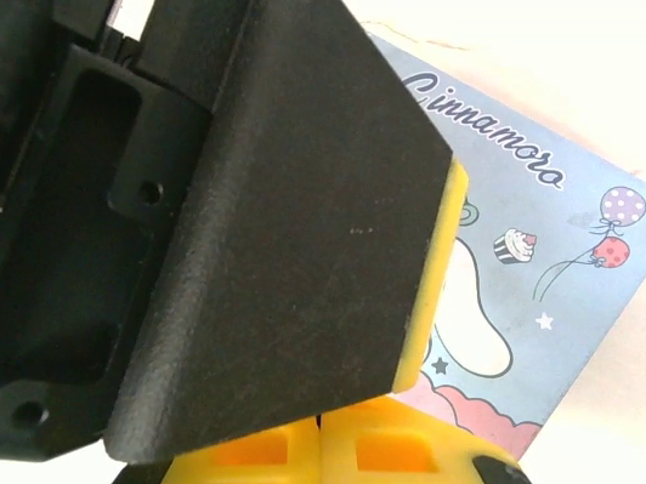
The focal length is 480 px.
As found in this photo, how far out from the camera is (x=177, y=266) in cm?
5.0

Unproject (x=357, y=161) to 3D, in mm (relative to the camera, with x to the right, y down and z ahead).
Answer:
(4, -10, 60)

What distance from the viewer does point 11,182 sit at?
0.141 ft

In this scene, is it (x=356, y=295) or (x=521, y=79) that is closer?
(x=356, y=295)

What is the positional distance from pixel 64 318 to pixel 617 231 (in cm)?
19.2

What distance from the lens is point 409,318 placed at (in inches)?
2.76

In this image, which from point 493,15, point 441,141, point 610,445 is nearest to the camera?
point 441,141

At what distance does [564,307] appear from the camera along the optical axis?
177 mm

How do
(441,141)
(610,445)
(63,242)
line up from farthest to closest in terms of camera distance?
(610,445) → (441,141) → (63,242)

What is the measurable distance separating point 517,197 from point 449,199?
13.3cm

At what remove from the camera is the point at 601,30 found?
0.294 metres

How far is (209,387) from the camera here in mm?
50

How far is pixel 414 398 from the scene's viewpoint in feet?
0.575

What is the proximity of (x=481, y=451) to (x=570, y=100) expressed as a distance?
10.84 inches

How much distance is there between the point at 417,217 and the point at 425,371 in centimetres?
12.3

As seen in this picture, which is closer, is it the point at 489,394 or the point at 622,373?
the point at 489,394

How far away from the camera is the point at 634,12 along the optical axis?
29.5 cm

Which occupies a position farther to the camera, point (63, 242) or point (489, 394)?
point (489, 394)

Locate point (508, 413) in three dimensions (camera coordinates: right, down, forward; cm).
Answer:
(6.5, 6.0, 16.9)

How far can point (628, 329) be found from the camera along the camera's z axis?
24.0cm

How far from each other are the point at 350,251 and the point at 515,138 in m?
0.164

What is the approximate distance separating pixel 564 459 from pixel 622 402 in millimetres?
40

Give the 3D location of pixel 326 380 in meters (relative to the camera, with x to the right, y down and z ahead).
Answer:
(0.000, 0.018, 0.061)
